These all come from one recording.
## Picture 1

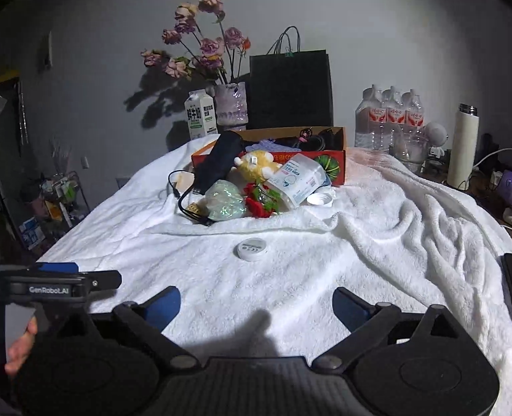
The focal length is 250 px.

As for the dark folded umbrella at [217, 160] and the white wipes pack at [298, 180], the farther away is the dark folded umbrella.
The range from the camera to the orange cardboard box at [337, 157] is 17.0 inches.
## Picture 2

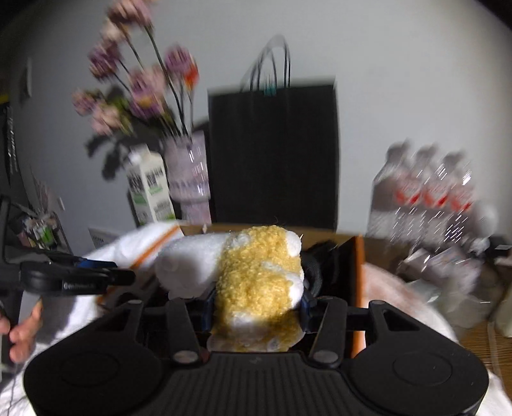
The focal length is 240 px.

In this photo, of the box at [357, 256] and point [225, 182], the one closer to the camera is the box at [357, 256].
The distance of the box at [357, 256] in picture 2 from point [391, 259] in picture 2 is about 7.9 inches.
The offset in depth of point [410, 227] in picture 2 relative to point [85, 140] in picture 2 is -12.7 inches.
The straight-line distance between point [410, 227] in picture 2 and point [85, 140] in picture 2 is 47.0 inches.
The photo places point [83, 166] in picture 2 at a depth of 33.9 inches.
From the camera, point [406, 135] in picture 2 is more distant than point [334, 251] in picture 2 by 2.5 inches.
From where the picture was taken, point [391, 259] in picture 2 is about 16.7 inches away.
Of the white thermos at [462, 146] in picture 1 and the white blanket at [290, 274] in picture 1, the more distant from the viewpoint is the white thermos.
